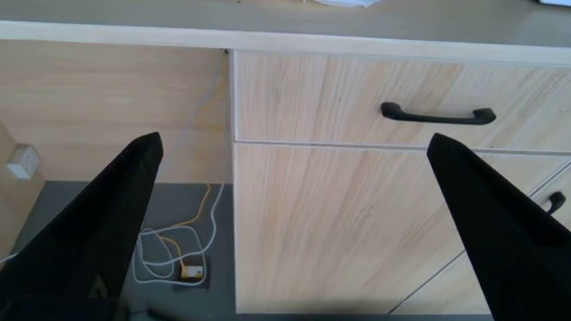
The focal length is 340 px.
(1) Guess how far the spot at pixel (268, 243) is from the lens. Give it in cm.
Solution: ~61.9 centimeters
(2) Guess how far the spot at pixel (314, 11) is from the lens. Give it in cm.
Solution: ~32.4 centimeters
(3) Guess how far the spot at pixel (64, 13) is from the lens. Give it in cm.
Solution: ~28.7 centimeters
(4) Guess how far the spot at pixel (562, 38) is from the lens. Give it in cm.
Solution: ~33.9 centimeters
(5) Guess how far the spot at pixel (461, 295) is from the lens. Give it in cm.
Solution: ~89.3 centimeters
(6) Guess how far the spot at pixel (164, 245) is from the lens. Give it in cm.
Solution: ~109.9 centimeters
